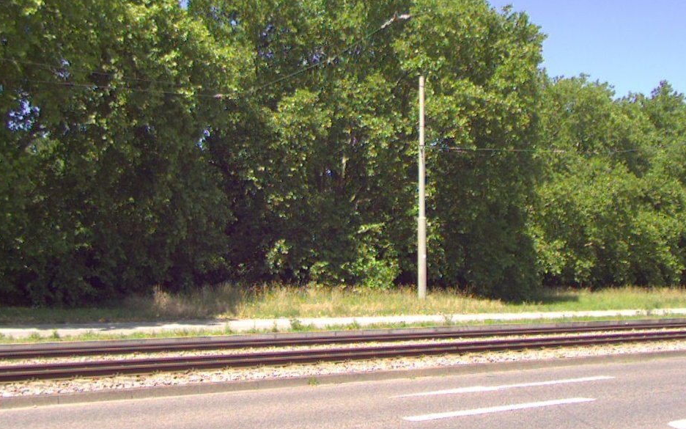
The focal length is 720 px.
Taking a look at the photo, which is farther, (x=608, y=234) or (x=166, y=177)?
(x=608, y=234)

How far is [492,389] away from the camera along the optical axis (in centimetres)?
1059

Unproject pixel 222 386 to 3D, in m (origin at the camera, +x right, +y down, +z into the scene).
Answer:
(-1.77, 2.40, 10.29)

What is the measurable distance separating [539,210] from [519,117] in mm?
18765

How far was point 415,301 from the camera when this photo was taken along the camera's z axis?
3027 centimetres

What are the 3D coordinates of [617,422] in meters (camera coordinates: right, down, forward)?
(2.94, 2.17, 8.10)

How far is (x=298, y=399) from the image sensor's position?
9330 mm

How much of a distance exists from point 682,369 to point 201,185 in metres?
25.5

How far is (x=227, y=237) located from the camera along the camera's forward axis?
41.0 m

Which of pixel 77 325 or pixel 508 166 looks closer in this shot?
pixel 77 325

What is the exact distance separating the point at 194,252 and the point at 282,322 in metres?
13.0

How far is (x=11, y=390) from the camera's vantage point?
29.5 feet

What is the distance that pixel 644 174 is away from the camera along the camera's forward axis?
72.1m

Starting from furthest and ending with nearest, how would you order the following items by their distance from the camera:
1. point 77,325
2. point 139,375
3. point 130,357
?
1. point 77,325
2. point 130,357
3. point 139,375

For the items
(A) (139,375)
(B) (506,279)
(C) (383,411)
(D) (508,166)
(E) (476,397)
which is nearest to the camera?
(C) (383,411)

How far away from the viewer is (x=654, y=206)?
226 feet

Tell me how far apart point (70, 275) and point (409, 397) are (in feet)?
62.5

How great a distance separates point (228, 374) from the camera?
10.8m

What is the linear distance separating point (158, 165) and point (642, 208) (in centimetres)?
5431

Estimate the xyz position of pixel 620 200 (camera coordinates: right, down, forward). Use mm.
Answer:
(23412, -984, 65362)

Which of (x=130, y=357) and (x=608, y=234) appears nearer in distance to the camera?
(x=130, y=357)

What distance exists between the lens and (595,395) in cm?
982

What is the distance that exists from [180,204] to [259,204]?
11.4m
